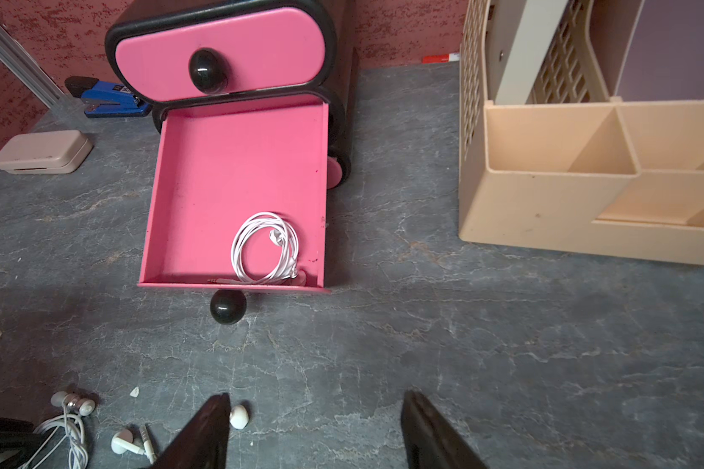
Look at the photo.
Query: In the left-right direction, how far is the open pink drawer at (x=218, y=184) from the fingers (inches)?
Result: I'd say 3.8 inches left.
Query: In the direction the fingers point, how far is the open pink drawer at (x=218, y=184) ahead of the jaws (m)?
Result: The open pink drawer at (x=218, y=184) is 0.226 metres ahead.
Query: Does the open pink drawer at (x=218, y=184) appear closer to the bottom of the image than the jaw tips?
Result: No.
